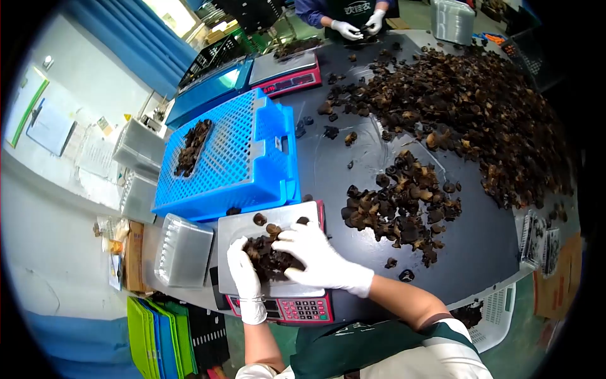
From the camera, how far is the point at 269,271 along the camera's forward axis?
399 millimetres

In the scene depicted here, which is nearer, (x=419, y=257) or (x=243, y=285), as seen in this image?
(x=243, y=285)

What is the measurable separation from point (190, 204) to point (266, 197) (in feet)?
0.850

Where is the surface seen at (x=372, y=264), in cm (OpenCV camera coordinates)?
(19.7, 18.5, 44.4)

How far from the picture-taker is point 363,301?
1.294 ft

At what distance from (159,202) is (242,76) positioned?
1.955 ft

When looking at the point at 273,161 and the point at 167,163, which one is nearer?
the point at 273,161

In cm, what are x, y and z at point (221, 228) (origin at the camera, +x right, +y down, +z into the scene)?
(-20.7, 10.1, 51.1)

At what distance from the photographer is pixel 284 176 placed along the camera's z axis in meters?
0.561

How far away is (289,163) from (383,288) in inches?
17.47

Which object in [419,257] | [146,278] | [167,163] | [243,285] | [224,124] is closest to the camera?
[243,285]

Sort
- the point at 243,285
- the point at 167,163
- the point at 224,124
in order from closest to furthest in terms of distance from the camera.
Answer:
the point at 243,285 → the point at 224,124 → the point at 167,163

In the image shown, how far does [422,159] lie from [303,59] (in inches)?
22.27

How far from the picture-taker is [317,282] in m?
0.303

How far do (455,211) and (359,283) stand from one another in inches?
13.36

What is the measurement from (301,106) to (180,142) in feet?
1.645

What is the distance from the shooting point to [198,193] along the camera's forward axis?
0.520m

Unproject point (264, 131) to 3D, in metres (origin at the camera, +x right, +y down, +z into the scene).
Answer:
(-0.093, -0.183, 0.561)

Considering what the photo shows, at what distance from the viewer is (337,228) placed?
1.671 feet

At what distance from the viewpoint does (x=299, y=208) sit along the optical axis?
0.457 metres

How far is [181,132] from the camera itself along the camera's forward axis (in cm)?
66.6

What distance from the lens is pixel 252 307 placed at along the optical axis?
1.108 feet

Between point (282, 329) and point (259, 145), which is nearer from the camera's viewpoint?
point (259, 145)
